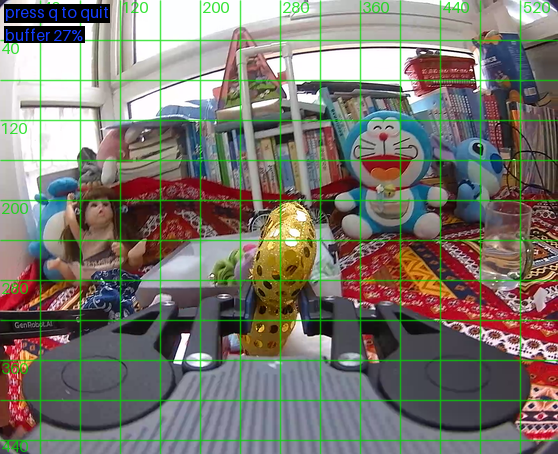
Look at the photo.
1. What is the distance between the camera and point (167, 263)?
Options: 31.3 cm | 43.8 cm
43.8 cm
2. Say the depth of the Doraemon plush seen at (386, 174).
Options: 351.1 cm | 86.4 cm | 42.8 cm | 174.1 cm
42.8 cm
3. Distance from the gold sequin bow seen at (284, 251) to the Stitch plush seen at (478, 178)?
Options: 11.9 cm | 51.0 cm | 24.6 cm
51.0 cm
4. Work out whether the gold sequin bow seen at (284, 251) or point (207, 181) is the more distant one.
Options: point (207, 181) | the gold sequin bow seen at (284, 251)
point (207, 181)
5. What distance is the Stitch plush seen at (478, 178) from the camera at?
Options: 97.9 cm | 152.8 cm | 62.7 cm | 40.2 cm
40.2 cm
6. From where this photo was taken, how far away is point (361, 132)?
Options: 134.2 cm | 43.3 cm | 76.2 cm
43.3 cm
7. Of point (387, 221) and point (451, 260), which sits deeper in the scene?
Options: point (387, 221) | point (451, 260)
point (387, 221)
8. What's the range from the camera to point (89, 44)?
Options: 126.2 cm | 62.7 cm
62.7 cm
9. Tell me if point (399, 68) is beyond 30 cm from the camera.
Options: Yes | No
Yes
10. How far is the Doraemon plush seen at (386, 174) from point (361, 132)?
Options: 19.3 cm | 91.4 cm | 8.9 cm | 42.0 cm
8.9 cm
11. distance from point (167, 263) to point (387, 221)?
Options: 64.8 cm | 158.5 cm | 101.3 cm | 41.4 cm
41.4 cm
